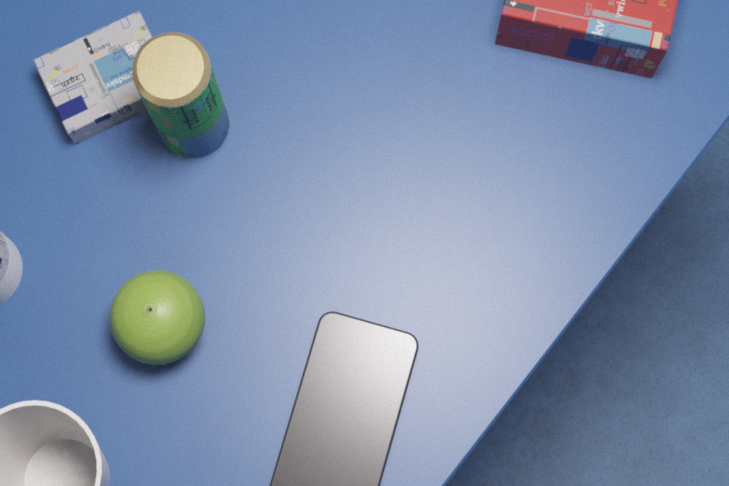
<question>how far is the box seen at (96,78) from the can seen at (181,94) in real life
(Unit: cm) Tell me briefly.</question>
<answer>Somewhere around 13.8cm.</answer>
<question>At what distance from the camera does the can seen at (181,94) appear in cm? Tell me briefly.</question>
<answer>The can seen at (181,94) sits about 96.0cm away.</answer>
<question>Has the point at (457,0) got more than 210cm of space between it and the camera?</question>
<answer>no</answer>
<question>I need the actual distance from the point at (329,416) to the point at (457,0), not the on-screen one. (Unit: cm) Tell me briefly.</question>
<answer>Just about 33.7cm.</answer>
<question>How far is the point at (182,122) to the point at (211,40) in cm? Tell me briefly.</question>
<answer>Best guess: 13.4cm.</answer>
